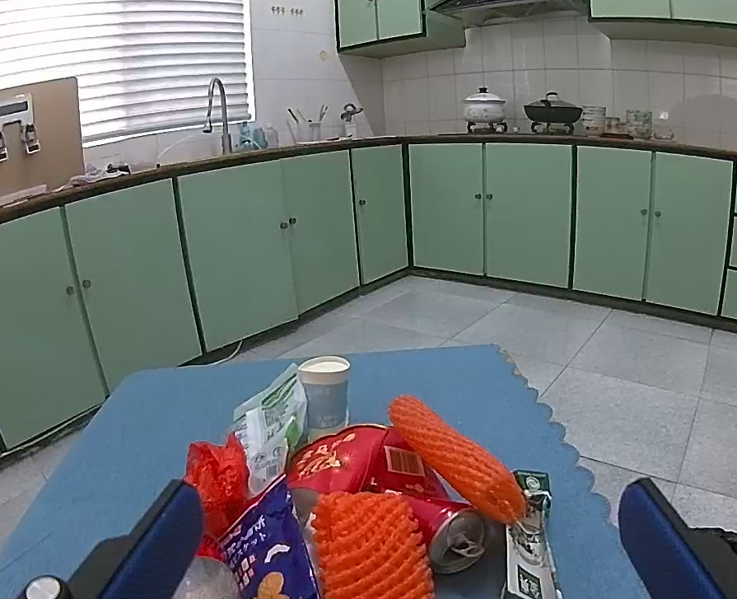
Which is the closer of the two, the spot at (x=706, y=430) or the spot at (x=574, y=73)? The spot at (x=706, y=430).
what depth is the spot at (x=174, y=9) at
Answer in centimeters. 204 cm.
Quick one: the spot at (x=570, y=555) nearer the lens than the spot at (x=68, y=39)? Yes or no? Yes.
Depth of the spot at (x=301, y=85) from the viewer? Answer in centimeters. 276 cm.
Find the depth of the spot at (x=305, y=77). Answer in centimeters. 276 cm.
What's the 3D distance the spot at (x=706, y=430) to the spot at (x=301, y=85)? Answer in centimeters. 264 cm.
